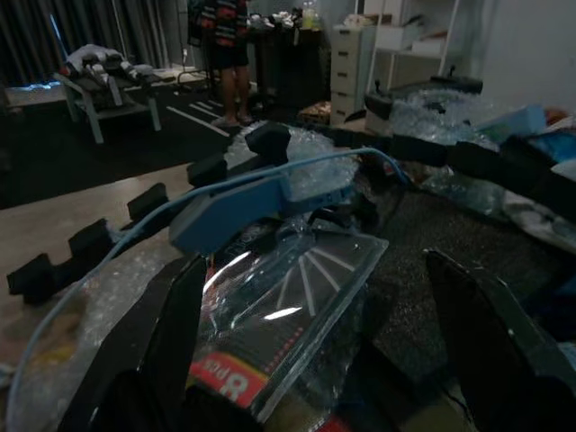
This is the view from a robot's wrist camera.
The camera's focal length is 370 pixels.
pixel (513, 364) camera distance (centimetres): 6.9
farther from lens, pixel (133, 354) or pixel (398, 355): pixel (398, 355)
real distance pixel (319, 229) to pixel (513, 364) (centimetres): 21.4
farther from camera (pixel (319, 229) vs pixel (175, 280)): pixel (319, 229)
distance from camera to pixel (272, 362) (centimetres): 18.2
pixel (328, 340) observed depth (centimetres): 20.6
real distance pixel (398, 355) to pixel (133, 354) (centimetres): 17.0
